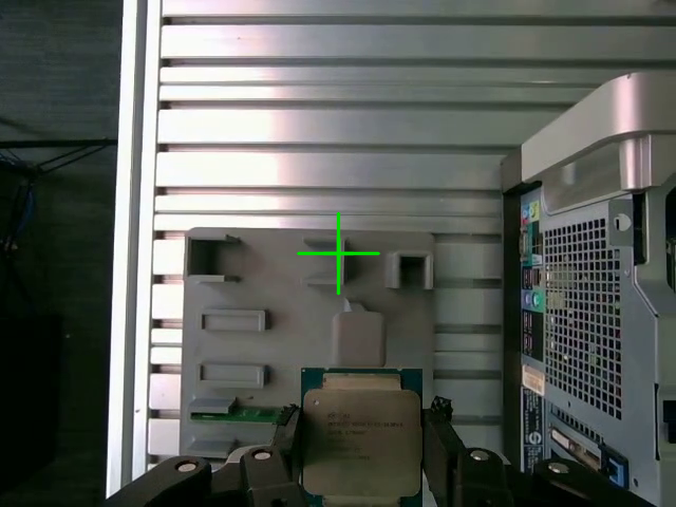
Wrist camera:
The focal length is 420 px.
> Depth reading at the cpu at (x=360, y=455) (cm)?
15.1 cm
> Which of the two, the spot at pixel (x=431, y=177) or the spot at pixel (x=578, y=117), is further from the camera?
the spot at pixel (x=431, y=177)
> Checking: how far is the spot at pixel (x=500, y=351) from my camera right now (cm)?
36.3 cm
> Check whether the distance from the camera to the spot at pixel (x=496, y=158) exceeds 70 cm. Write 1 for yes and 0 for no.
0
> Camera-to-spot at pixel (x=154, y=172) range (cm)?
37.7 cm
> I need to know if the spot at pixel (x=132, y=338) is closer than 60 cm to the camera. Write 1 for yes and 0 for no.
1
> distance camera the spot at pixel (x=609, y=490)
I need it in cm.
9.7 cm
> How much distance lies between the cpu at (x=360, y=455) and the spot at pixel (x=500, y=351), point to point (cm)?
25.1 cm
